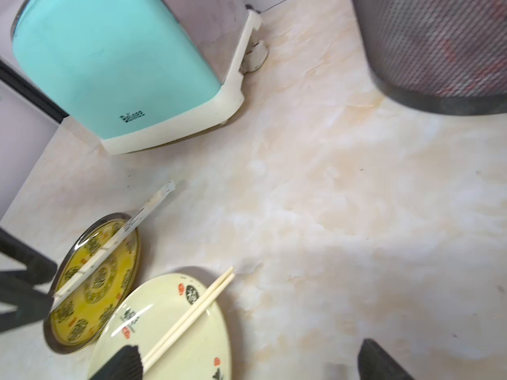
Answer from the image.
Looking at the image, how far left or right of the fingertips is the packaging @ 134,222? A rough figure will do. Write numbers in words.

Left by five inches.

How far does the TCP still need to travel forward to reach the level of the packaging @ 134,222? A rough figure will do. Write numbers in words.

Eight inches.

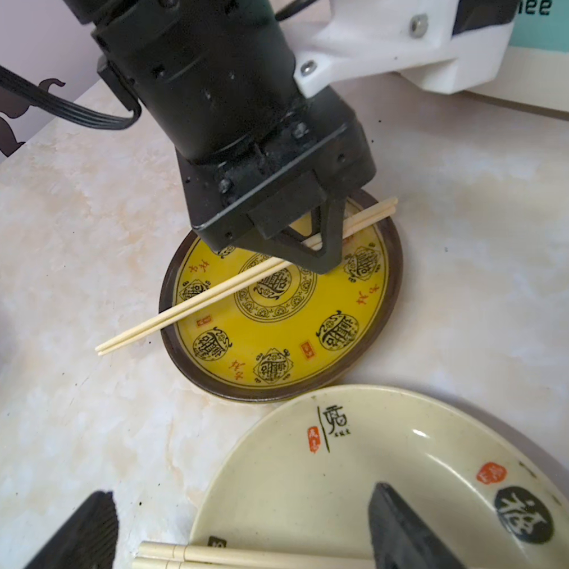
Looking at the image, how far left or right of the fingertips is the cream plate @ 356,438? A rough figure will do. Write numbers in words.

Right by two inches.

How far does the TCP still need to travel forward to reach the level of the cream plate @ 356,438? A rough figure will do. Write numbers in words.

Three inches.

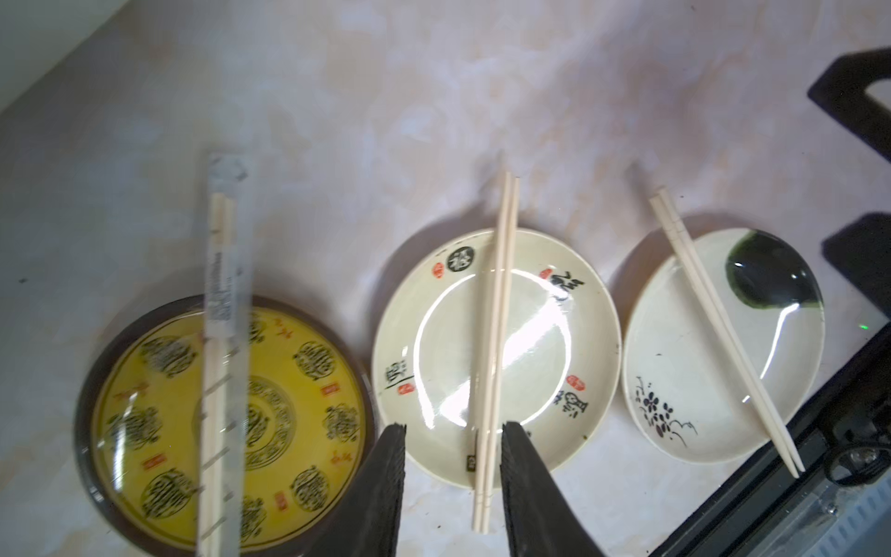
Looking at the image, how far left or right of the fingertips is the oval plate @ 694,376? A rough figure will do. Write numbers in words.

Right by seven inches.

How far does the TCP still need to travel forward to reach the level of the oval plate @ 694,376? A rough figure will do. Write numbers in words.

Four inches.

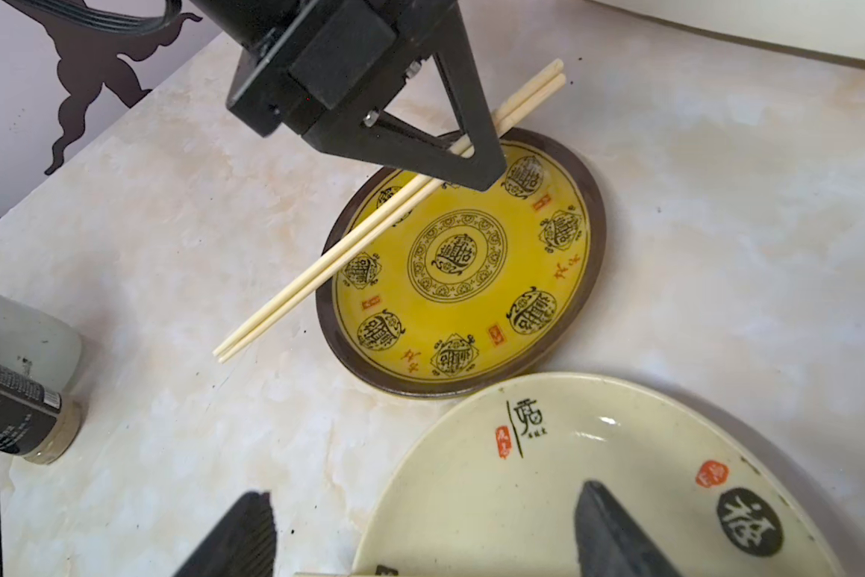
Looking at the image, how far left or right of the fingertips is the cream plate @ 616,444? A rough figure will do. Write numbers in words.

Right by three inches.

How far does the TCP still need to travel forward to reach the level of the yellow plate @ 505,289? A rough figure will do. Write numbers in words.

Six inches.

